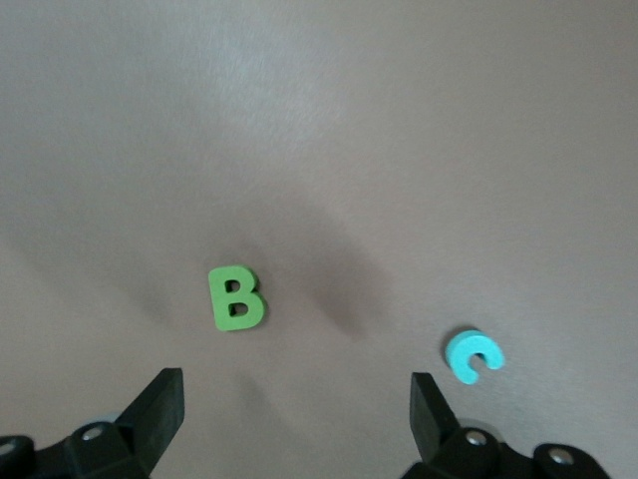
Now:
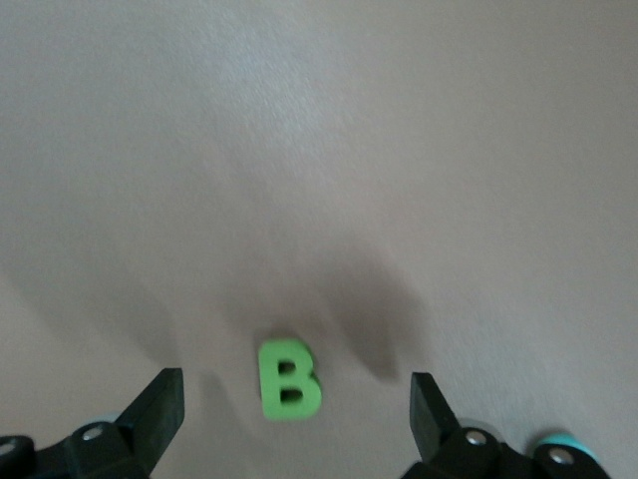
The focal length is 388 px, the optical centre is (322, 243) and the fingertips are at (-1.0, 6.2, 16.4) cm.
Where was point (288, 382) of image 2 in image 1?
[235, 299]
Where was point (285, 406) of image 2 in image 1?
[233, 318]
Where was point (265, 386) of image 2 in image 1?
[216, 302]
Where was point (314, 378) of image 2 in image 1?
[257, 295]
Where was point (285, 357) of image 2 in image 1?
[231, 278]
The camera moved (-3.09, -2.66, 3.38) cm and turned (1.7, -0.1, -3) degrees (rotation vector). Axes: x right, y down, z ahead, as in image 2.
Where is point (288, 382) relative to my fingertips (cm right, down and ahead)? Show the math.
Match in image 1: (235, 299)
Lens distortion: small
With the camera's turn undone = (235, 299) rotated by (-1.7, 0.1, 3) degrees = (232, 306)
Disparity in y = 306 − 382 = -76 px
Pixels from centre = 306 − 243 = 63 px
Depth = (focal length × move down − pixels from centre × move ahead) / disparity = (388 × (-2.66) − 63 × 3.38) / (-76) = (-1032.08 − 212.94) / (-76) = -1245.02 / (-76) = 16.4 cm
Right of the camera = (x − centre x) × depth / focal length = (288 − 322) × 16.4 / 388 = -1.4 cm
Down from the camera = (y − centre y) × depth / focal length = (382 − 243) × 16.4 / 388 = 5.9 cm
From the fingertips = (right, down, depth) − fingertips = (-1.4, 5.9, 16.4) − (-1.0, 6.2, 16.4) = (-0.4, -0.3, 0.0) cm
Would the fingertips close on that exact spot? yes
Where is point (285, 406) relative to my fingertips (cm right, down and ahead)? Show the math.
Match in image 1: (233, 318)
Lens distortion: small
With the camera's turn undone = (233, 318) rotated by (-1.7, 0.1, 3) degrees = (229, 325)
Disparity in y = 325 − 406 = -81 px
Pixels from centre = 325 − 243 = 82 px
Depth = (focal length × move down − pixels from centre × move ahead) / disparity = (388 × (-2.66) − 82 × 3.38) / (-81) = (-1032.08 − 277.16) / (-81) = -1309.24 / (-81) = 16.2 cm
Right of the camera = (x − centre x) × depth / focal length = (285 − 322) × 16.2 / 388 = -1.5 cm
Down from the camera = (y − centre y) × depth / focal length = (406 − 243) × 16.2 / 388 = 6.8 cm
From the fingertips = (right, down, depth) − fingertips = (-1.5, 6.8, 16.2) − (-1.0, 6.2, 16.4) = (-0.5, 0.6, -0.2) cm
Would the fingertips close on that exact spot? yes
